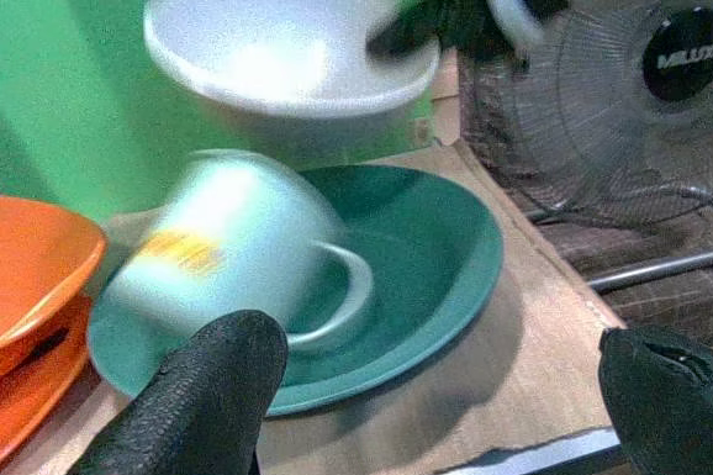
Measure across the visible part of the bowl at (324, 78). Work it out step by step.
True size ≈ 13.0 cm
Edge pixels: (174, 78), (431, 78)
Size in pixels = 431 - 174 = 257 px
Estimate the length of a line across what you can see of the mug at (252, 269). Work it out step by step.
True size ≈ 10.6 cm
Edge pixels: (165, 211), (350, 334)
Size in pixels = √((350 - 165)² + (334 - 211)²) = 222 px
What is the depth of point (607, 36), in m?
0.55
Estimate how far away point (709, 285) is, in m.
0.67
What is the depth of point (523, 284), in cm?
28.9
